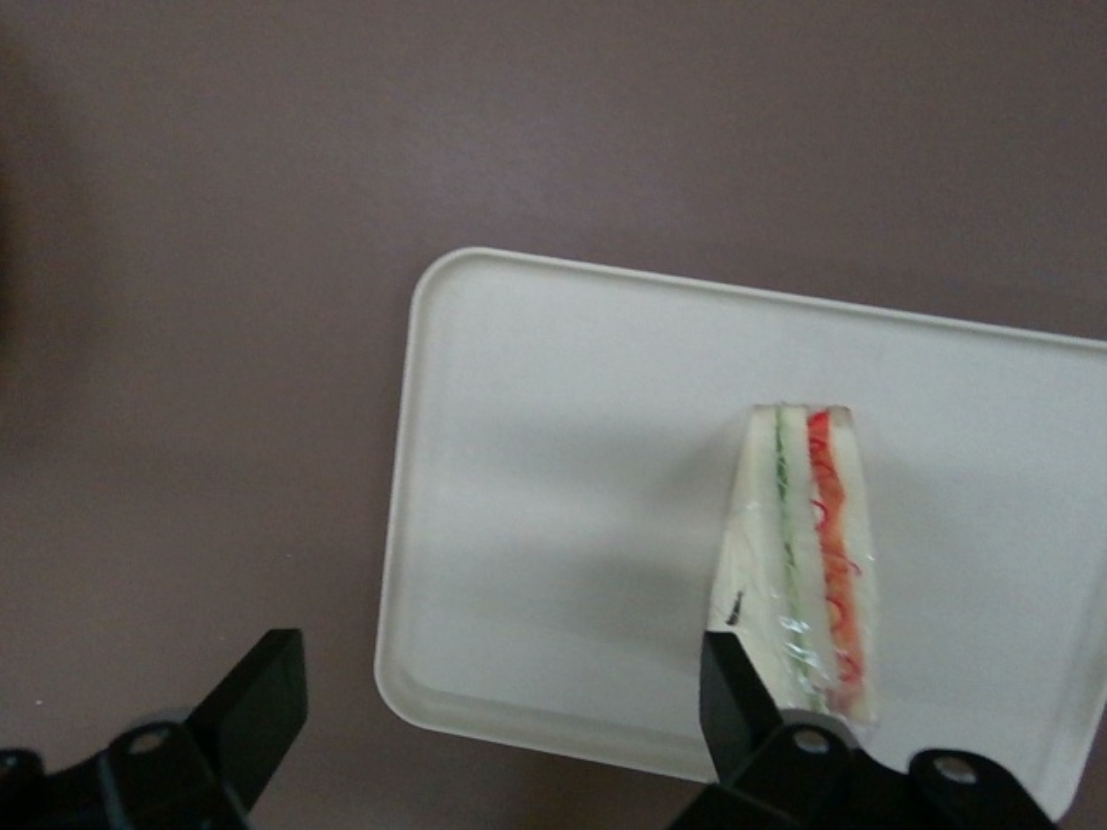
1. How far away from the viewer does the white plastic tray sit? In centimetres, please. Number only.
34.9
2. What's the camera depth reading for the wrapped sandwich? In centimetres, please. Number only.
31.2
